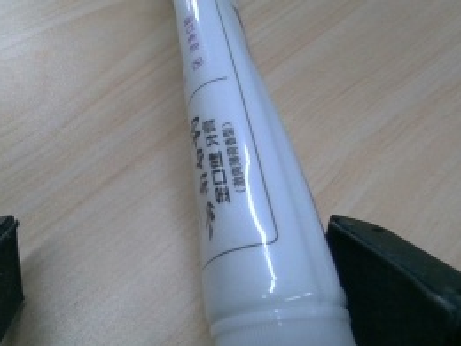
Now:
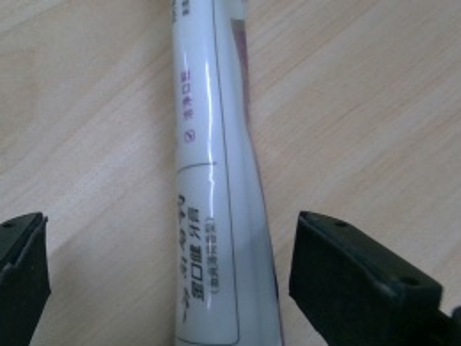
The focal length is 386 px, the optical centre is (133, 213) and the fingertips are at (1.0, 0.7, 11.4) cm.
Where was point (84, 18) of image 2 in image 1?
[94, 27]
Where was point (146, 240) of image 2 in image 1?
[160, 200]
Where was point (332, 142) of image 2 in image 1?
[342, 109]
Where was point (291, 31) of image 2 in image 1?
[284, 29]
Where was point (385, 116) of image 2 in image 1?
[390, 86]
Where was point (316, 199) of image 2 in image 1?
[338, 157]
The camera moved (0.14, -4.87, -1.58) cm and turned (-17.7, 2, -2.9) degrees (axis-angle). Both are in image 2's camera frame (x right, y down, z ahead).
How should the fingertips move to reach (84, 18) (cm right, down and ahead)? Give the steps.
In image 1: (94, 27)
Lens distortion: small
Without the rotation = (94, 27) rotated by (17.7, -2, 2.9) degrees = (84, -157)
Shift in y = -157 − 18 = -175 px
Pixels from centre = -157 − 213 = -370 px
Depth = (focal length × move down − pixels from centre × move ahead) ÷ shift = (386 × (-4.87) − (-370) × (-1.58)) ÷ (-175) = (-1879.82 − 584.6) ÷ (-175) = -2464.42 ÷ (-175) = 14.1 cm
Right of the camera = (x − centre x) × depth ÷ focal length = (84 − 133) × 14.1 ÷ 386 = -1.8 cm
Down from the camera = (y − centre y) × depth ÷ focal length = (18 − 213) × 14.1 ÷ 386 = -7.1 cm
From the fingertips = (right, down, depth) − fingertips = (-1.8, -7.1, 14.1) − (1.0, 0.7, 11.4) = (-2.8, -7.8, 2.7) cm
If I closed now, would that point be between the fingertips? no
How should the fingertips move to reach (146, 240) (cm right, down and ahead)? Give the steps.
In image 1: (160, 200)
Lens distortion: small
Without the rotation = (160, 200) rotated by (17.7, -2, 2.9) degrees = (151, 77)
Shift in y = 77 − 240 = -163 px
Pixels from centre = 77 − 213 = -136 px
Depth = (focal length × move down − pixels from centre × move ahead) ÷ shift = (386 × (-4.87) − (-136) × (-1.58)) ÷ (-163) = (-1879.82 − 214.88) ÷ (-163) = -2094.7 ÷ (-163) = 12.9 cm
Right of the camera = (x − centre x) × depth ÷ focal length = (146 − 133) × 12.9 ÷ 386 = 0.4 cm
Down from the camera = (y − centre y) × depth ÷ focal length = (240 − 213) × 12.9 ÷ 386 = 0.9 cm
From the fingertips = (right, down, depth) − fingertips = (0.4, 0.9, 12.9) − (1.0, 0.7, 11.4) = (-0.6, 0.2, 1.5) cm
If I closed now, would that point be between the fingertips? maybe
